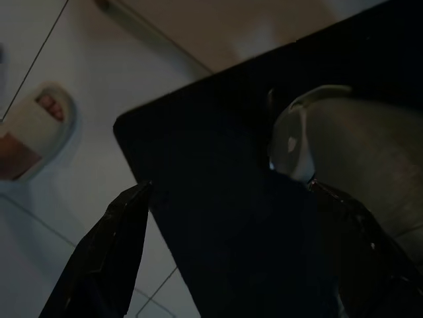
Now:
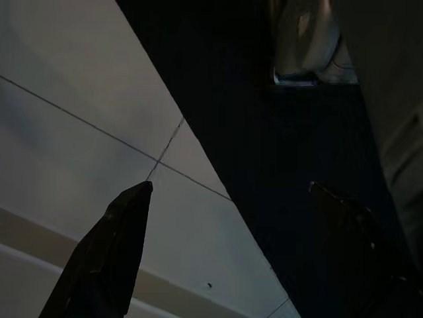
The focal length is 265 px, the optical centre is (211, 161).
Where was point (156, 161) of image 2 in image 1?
[148, 298]
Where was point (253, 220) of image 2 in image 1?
out of view
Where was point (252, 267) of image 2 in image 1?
out of view
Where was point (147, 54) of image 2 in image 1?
[157, 221]
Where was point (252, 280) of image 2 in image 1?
out of view
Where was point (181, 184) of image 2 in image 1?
out of view
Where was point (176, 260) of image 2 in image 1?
out of view
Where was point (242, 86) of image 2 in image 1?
[231, 253]
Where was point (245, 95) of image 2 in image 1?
[233, 260]
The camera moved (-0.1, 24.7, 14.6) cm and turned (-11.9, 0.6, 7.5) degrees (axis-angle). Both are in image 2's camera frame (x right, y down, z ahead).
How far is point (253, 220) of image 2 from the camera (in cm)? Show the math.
In image 1: out of view, so can't triangulate
Estimated depth: about 75.1 cm
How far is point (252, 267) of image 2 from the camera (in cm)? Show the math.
In image 1: out of view, so can't triangulate
Estimated depth: about 84.0 cm
